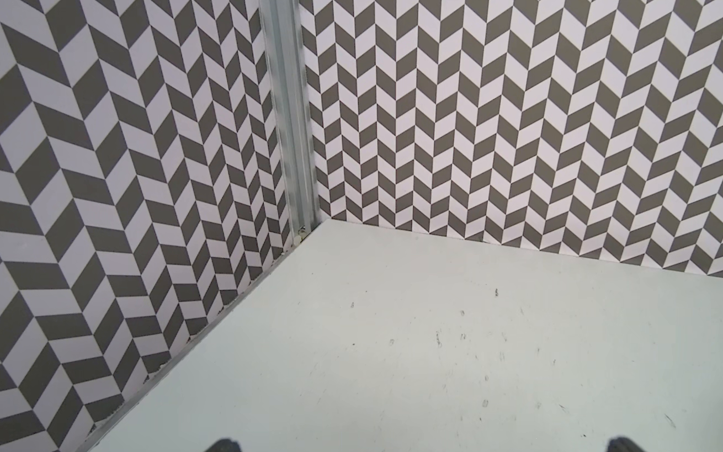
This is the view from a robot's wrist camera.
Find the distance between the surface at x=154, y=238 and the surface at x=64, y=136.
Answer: 10.4 centimetres
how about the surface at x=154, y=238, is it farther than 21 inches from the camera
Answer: Nope
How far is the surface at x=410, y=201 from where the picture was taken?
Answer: 51.5 centimetres
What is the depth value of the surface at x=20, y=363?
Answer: 27.8 centimetres
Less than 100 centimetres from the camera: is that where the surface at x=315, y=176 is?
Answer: Yep
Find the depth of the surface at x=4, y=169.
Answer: 25.7 centimetres
